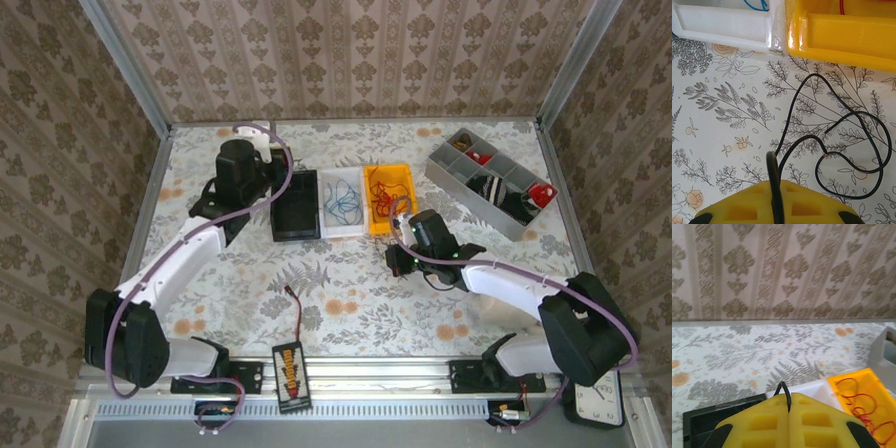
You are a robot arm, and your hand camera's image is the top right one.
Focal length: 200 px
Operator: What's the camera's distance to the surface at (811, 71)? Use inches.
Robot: Approx. 6.4 inches.
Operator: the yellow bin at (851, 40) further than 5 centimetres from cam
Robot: Yes.
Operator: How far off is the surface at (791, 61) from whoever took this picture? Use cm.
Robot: Approx. 16.9 centimetres.
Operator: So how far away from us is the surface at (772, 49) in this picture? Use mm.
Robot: Approx. 138 millimetres.
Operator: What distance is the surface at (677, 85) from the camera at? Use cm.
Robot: Approx. 21.0 centimetres.
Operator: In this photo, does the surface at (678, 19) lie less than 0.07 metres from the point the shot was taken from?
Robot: No.
